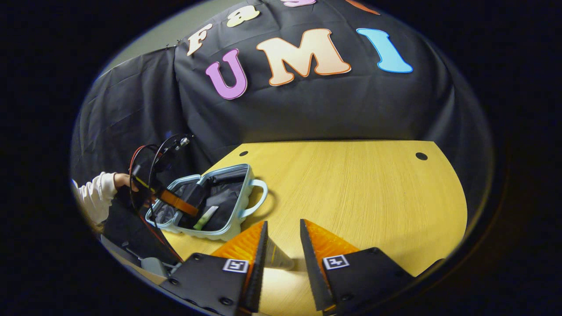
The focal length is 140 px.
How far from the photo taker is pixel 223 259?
67 mm

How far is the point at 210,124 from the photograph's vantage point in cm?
90.7

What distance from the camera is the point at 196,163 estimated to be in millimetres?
1056

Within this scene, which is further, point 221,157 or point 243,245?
point 221,157

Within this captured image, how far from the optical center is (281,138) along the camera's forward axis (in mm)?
775

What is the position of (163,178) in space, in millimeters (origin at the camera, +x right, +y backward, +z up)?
(-838, -751, -134)

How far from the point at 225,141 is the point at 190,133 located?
1.208 feet

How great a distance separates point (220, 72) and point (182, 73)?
1.581ft

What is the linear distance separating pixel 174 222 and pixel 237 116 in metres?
0.71

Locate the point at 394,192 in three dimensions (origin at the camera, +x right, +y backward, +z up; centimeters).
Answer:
(32.9, -30.5, -10.0)

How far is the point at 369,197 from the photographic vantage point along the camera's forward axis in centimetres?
33.3

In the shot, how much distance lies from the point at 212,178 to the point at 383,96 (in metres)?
0.83

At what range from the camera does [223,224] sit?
0.36 m

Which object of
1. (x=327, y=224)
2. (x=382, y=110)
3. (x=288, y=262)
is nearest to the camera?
(x=288, y=262)

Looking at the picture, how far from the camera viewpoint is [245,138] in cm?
87.6

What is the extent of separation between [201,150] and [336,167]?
106.3 cm

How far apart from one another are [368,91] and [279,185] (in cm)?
57.4

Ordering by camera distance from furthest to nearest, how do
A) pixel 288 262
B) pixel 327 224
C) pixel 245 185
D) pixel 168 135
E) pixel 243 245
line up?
pixel 168 135 → pixel 245 185 → pixel 327 224 → pixel 288 262 → pixel 243 245

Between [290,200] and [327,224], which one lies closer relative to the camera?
[327,224]

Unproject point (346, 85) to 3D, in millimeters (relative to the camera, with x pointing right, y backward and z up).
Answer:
(282, -474, 370)

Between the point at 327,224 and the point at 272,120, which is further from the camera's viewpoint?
the point at 272,120

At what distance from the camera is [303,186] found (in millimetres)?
453

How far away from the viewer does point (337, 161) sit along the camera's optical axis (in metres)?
0.51
